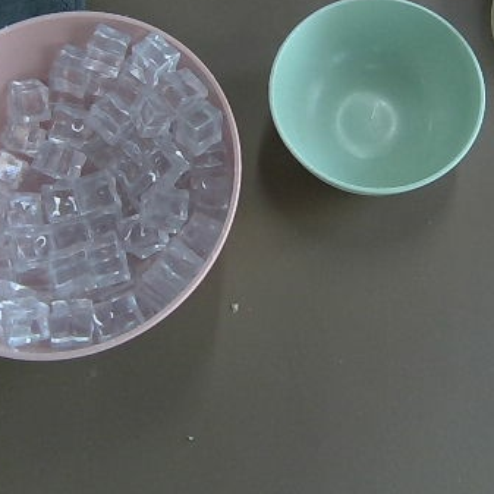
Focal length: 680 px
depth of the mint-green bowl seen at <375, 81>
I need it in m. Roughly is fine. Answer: 0.47
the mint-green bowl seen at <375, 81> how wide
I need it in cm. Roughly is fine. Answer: 13
